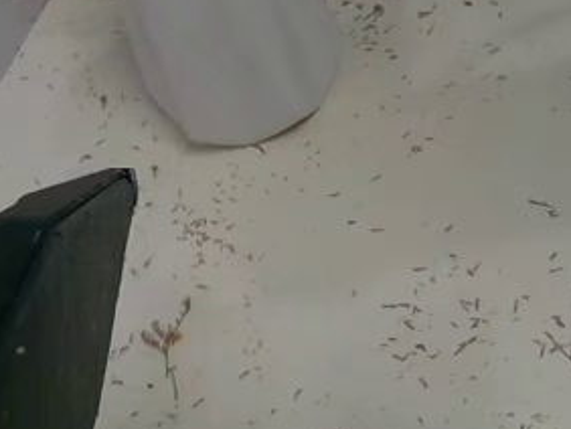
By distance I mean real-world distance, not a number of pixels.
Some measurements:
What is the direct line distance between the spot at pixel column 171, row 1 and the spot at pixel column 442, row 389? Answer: 146 millimeters
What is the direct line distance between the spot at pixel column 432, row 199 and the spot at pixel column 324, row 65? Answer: 70 millimeters
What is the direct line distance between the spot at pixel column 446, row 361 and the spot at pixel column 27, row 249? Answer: 176 millimeters
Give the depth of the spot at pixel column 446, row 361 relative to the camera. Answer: 233 millimeters
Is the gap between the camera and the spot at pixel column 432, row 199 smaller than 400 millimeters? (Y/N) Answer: Y
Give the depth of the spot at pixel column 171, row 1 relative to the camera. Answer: 256 millimeters
